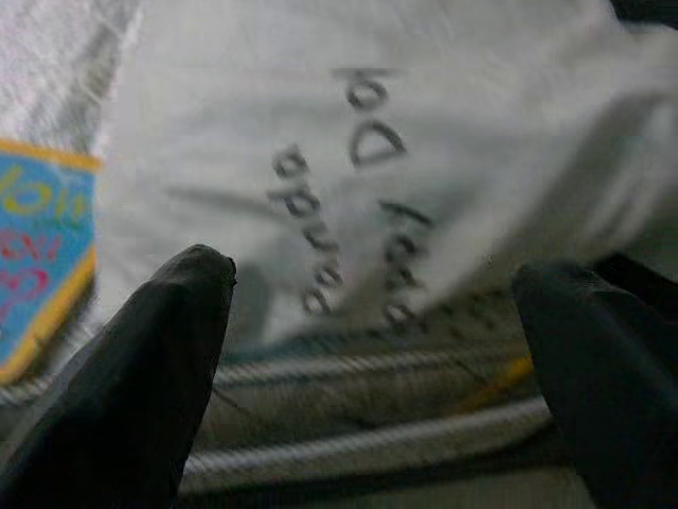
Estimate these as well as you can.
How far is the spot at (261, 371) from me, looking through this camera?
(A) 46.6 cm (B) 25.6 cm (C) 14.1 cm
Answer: B
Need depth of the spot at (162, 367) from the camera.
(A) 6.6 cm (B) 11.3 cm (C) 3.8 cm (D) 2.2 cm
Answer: A
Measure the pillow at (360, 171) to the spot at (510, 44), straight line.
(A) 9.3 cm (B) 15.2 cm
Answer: A
